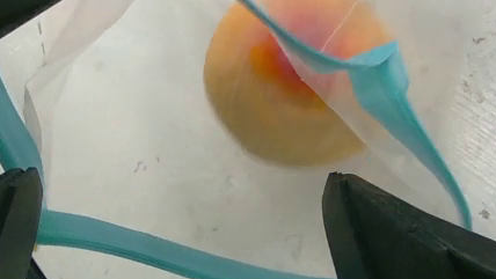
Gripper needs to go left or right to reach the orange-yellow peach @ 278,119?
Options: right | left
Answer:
right
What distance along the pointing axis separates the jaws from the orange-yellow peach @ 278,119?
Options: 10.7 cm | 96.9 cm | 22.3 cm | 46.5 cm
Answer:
10.7 cm
